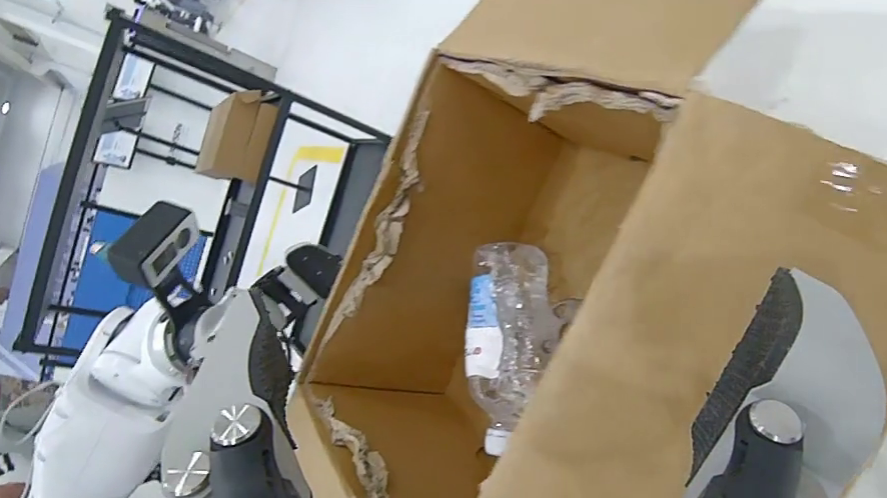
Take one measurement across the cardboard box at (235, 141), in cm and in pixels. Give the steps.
Actual size ≈ 22.7 cm
Edge pixels: (225, 178), (250, 91)
Size in pixels = √((250 − 225)² + (178 − 91)²) = 91 px
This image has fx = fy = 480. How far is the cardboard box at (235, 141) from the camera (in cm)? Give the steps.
Distance from the camera = focal length × actual size / size in pixels = 480 × 22.7 / 91 = 119.7 cm
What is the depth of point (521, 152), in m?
0.437
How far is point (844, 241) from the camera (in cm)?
16.9
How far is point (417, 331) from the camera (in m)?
0.444
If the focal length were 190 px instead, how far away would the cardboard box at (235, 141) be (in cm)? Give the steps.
Distance from the camera = focal length × actual size / size in pixels = 190 × 22.7 / 91 = 47.4 cm
